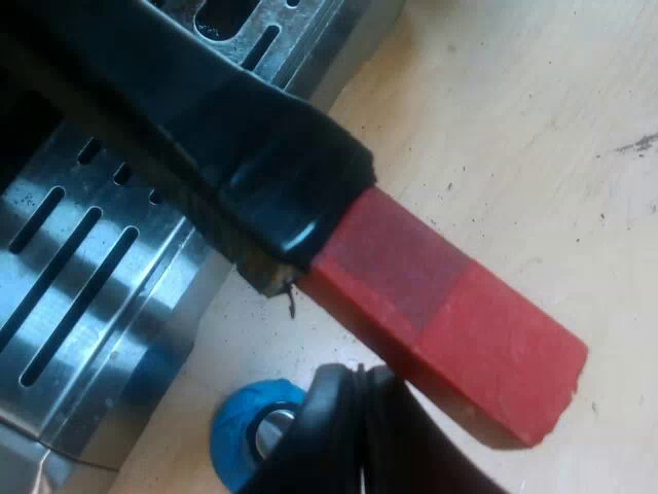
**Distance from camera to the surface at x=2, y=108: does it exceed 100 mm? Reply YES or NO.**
YES.

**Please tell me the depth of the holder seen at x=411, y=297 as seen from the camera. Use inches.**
Roughly 4.1 in.

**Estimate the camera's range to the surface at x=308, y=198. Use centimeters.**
Roughly 10.8 cm.

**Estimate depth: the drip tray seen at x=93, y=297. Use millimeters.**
Roughly 234 mm.

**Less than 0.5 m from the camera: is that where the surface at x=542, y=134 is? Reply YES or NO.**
YES.

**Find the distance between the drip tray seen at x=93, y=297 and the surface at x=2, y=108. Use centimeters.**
Roughly 8.8 cm.

